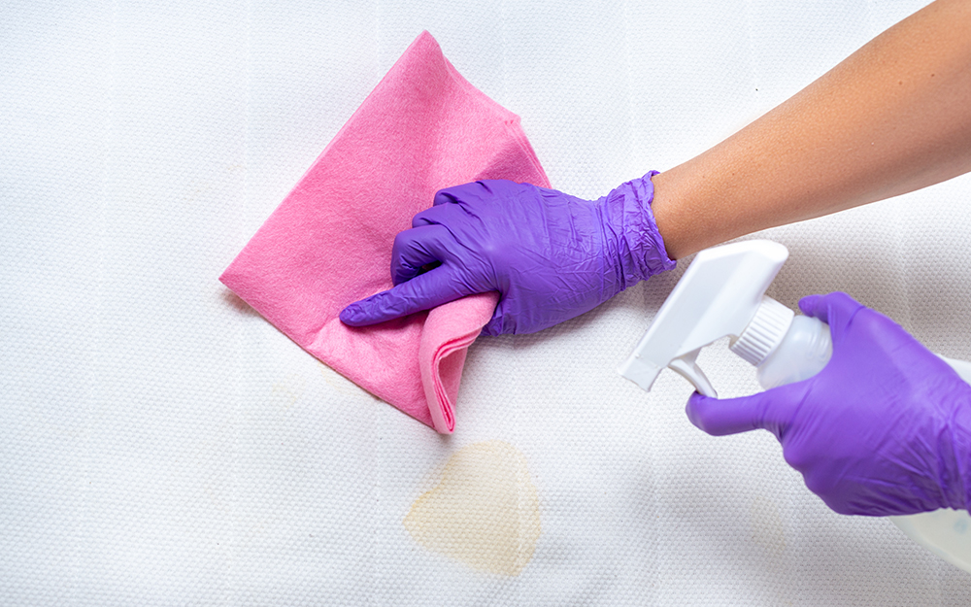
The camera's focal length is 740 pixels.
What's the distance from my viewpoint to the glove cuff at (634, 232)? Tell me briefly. Estimated at 444mm.
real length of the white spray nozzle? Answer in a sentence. I'd say 98mm.
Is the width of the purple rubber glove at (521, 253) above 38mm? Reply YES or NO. YES.
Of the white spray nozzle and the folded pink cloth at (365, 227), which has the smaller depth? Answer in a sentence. The white spray nozzle is nearer the lens.
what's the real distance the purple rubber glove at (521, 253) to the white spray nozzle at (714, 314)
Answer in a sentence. I get 123mm.
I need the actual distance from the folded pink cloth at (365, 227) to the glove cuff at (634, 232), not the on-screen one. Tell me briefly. Somewhere around 161mm.
